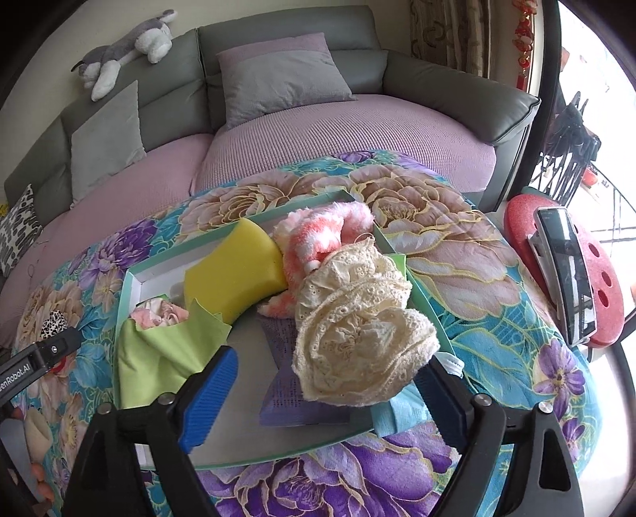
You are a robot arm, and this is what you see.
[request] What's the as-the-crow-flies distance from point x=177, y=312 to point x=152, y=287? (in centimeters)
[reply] 10.9 cm
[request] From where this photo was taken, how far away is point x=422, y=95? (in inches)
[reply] 23.8 in, roughly.
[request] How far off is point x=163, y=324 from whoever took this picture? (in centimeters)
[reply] Depth: 17.2 cm.
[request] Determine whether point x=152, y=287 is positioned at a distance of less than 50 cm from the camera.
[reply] Yep.
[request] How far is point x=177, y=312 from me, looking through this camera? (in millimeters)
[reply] 182 mm from the camera.
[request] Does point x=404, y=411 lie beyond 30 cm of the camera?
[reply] Nope.
